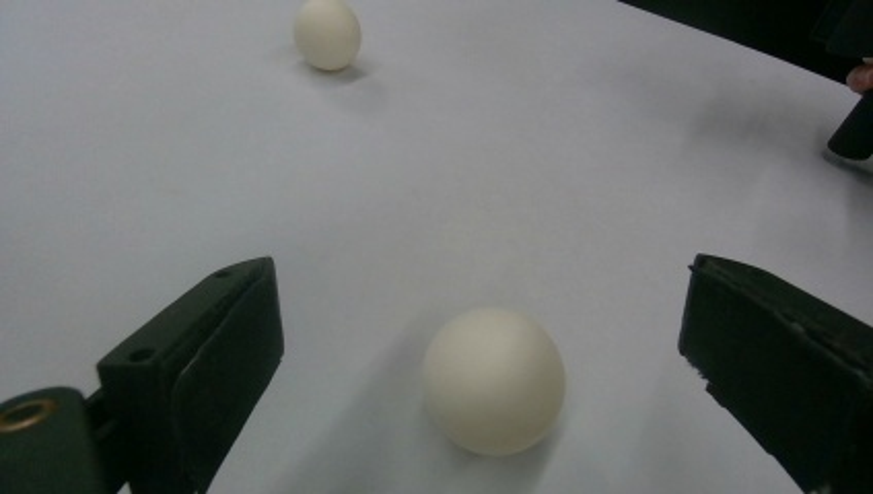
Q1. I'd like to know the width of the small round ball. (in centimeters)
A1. 3.7 cm, roughly.

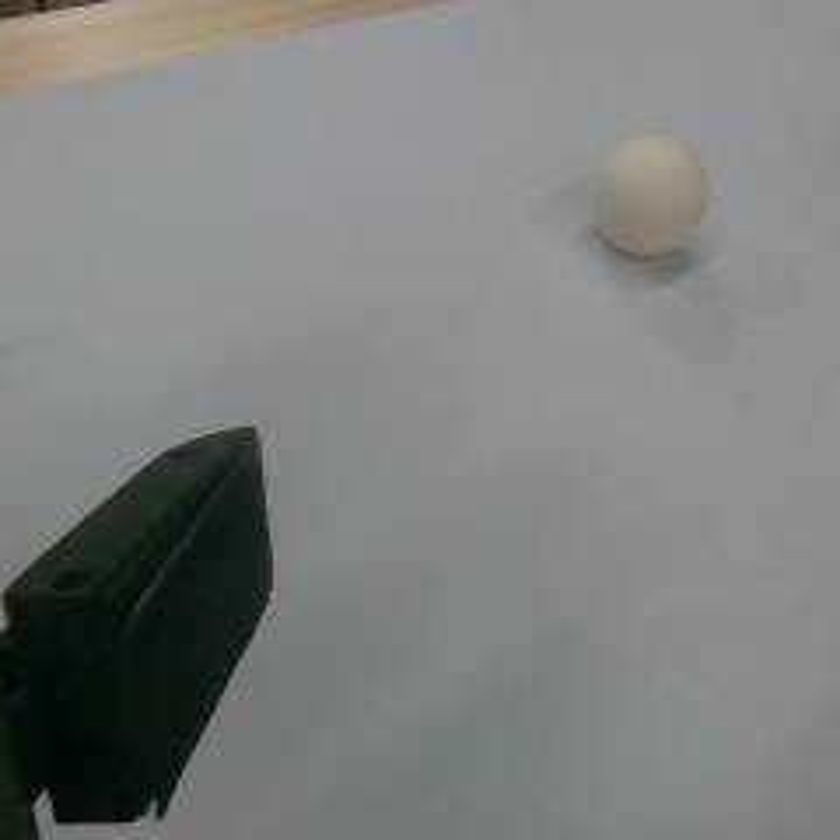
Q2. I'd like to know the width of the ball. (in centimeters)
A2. 3.8 cm, roughly.

